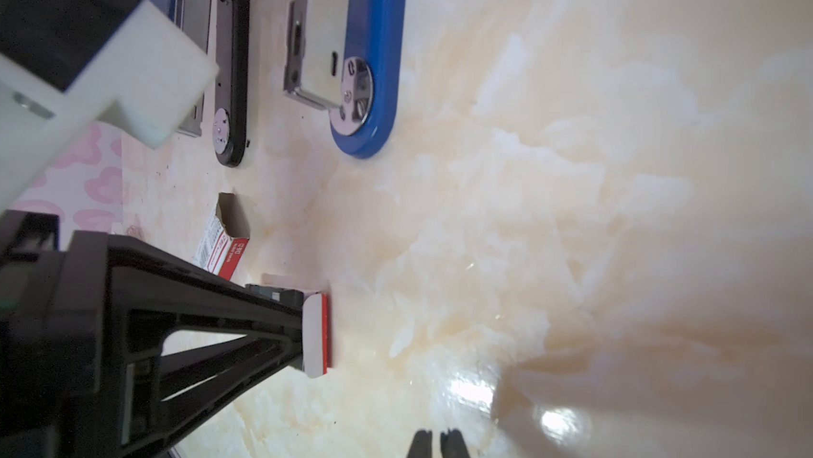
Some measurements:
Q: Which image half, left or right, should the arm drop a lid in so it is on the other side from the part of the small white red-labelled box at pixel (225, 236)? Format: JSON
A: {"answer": "right"}
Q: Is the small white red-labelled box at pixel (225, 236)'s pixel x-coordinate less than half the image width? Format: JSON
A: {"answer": "yes"}
